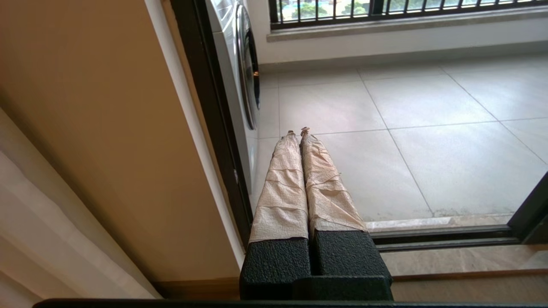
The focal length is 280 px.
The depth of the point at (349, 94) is 1617 mm.
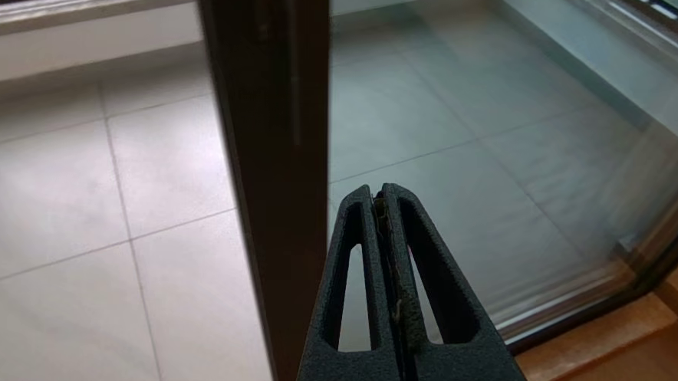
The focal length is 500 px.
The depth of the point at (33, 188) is 1445 mm.
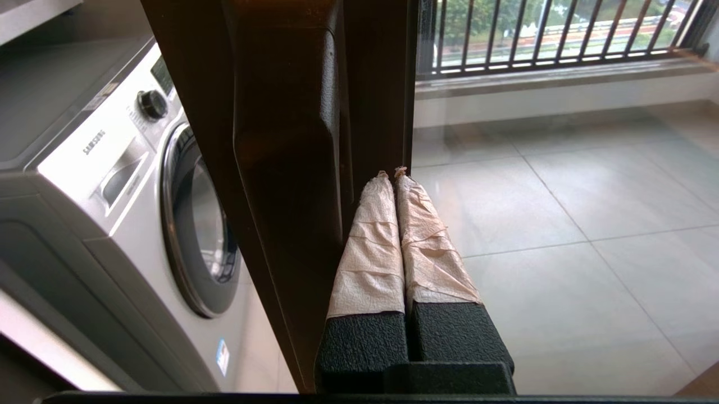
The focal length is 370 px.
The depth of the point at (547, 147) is 1707 mm.
